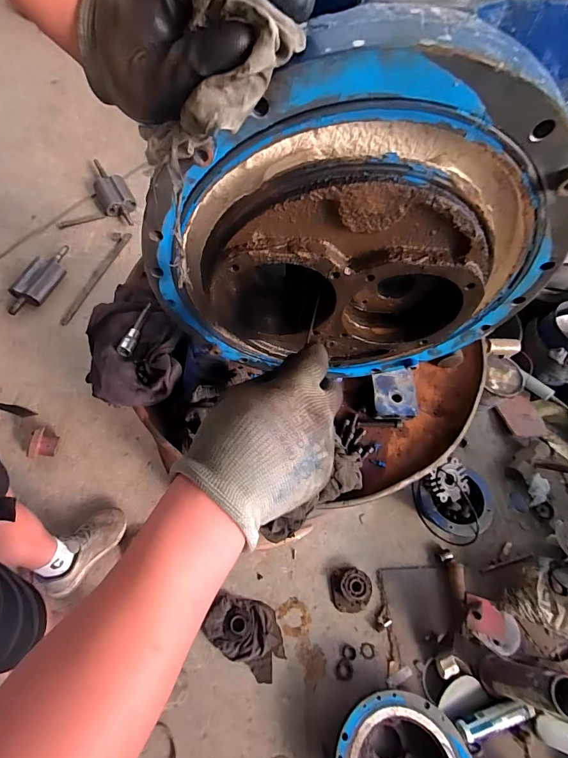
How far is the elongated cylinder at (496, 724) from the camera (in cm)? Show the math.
Edges: (463, 736), (532, 707)
Real size ~ 22.7 cm
Size in pixels = sqrt((532 - 463)**2 + (736 - 707)**2) = 75 px
Focal length ~ 380 px
Depth = focal length * real size / size in pixels = 380 * 22.7 / 75 = 115.0 cm
